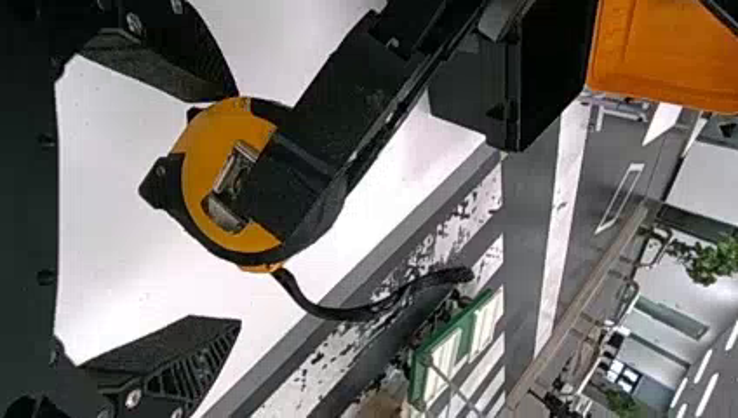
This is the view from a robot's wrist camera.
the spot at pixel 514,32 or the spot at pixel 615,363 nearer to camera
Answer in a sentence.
Looking at the spot at pixel 514,32 and the spot at pixel 615,363, what sits nearer the lens is the spot at pixel 514,32.
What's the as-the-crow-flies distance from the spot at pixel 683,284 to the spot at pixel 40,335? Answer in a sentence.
The direct distance between the spot at pixel 683,284 and the spot at pixel 40,335 works out to 12.23 m.
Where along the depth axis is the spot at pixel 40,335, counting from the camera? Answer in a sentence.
Measured from the camera, the spot at pixel 40,335 is 0.09 m away.
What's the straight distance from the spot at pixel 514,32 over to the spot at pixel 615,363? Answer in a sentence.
A string stretched from the spot at pixel 514,32 to the spot at pixel 615,363 would measure 13.78 m.
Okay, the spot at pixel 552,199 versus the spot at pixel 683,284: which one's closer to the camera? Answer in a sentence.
For the spot at pixel 552,199 versus the spot at pixel 683,284, closer to the camera is the spot at pixel 552,199.
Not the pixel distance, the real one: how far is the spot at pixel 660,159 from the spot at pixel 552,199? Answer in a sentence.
The straight-line distance between the spot at pixel 660,159 and the spot at pixel 552,199 is 4.96 m.
